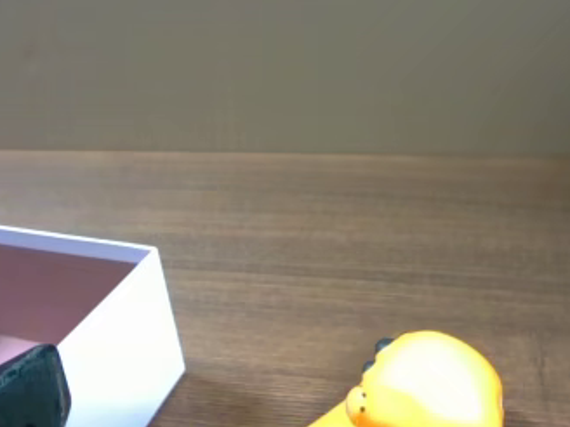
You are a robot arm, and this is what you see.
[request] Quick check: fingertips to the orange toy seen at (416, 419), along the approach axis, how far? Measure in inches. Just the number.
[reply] 4
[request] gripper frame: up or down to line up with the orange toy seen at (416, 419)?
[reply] down
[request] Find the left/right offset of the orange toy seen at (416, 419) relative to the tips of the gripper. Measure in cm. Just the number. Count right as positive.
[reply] 3
